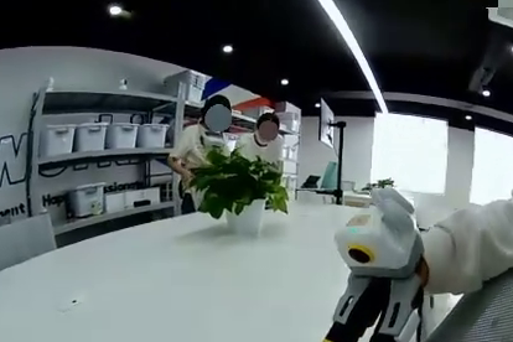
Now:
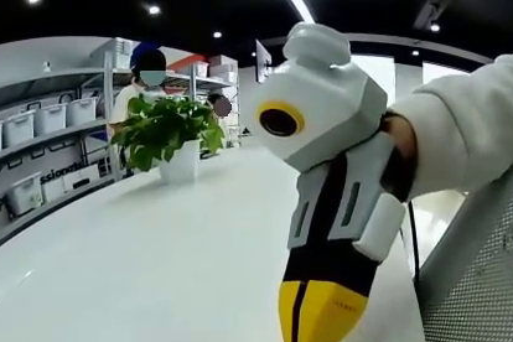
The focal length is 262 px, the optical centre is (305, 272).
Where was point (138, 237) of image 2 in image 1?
[215, 282]
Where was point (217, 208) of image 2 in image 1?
[281, 270]
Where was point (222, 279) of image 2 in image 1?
[286, 331]
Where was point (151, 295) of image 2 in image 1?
[234, 333]
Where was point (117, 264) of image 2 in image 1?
[200, 302]
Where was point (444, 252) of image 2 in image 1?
[441, 331]
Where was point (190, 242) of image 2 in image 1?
[260, 297]
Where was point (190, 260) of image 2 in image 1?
[262, 312]
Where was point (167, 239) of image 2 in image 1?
[242, 290]
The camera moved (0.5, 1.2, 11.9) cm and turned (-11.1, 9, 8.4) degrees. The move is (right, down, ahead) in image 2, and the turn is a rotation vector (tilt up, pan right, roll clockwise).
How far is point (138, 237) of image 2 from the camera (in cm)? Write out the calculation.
In image 1: (215, 282)
Lens distortion: too large to triangulate
Depth by eye ≈ 35.5 cm
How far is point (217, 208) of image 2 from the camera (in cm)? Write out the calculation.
In image 1: (281, 270)
Lens distortion: too large to triangulate
Depth by eye ≈ 44.5 cm
